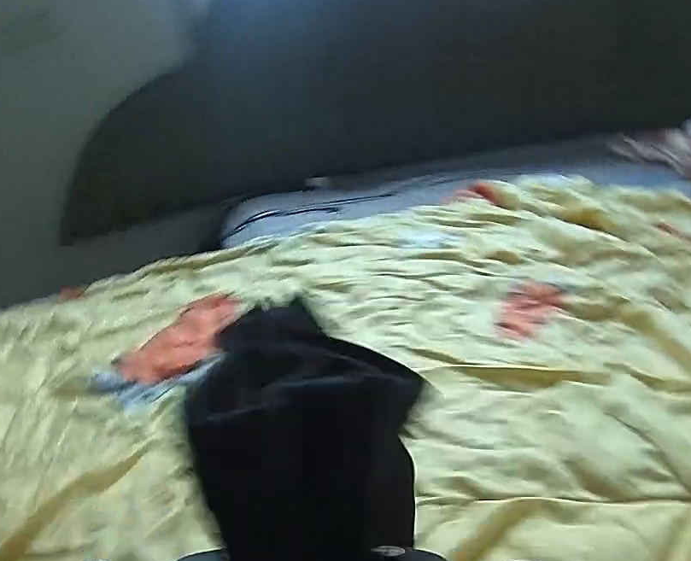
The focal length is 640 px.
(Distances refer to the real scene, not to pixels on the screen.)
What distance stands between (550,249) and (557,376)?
0.880 ft

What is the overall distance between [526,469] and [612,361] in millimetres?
102

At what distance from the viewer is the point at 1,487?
346 mm

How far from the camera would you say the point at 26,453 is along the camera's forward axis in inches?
15.09

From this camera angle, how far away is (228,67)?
1.400 metres

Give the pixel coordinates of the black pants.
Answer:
(307,414)

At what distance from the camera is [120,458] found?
0.354 metres

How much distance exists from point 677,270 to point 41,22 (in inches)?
56.40

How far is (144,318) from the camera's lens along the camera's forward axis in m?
0.621

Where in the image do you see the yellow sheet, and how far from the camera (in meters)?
[616, 398], 0.281 meters

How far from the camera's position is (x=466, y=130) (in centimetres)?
149.4

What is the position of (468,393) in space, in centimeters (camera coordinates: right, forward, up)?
(7.0, 35.1, -6.2)

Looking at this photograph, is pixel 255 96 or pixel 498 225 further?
pixel 255 96

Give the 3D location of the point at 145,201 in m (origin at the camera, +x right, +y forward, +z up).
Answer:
(-0.462, 1.437, 0.195)

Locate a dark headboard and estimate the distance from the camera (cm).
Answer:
(428, 55), 144.7 cm

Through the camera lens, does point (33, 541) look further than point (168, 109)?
No

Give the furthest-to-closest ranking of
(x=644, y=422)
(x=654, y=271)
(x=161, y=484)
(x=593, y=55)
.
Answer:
(x=593, y=55) > (x=654, y=271) > (x=161, y=484) > (x=644, y=422)

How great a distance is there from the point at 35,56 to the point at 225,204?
23.52 inches

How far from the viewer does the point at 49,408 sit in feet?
1.462

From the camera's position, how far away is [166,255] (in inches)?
58.04
